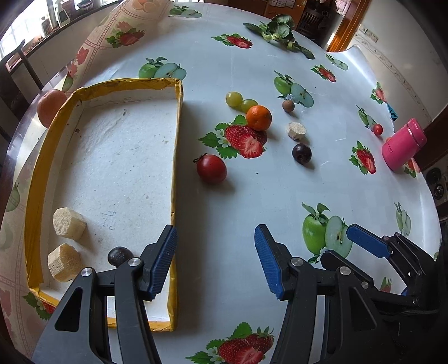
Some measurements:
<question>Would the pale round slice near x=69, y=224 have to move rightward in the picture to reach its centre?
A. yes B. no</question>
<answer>A</answer>
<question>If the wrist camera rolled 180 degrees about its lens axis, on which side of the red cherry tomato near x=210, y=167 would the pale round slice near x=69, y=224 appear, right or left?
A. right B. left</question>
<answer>A</answer>
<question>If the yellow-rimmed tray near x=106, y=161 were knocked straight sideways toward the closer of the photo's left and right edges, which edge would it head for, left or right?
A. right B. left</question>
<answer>B</answer>
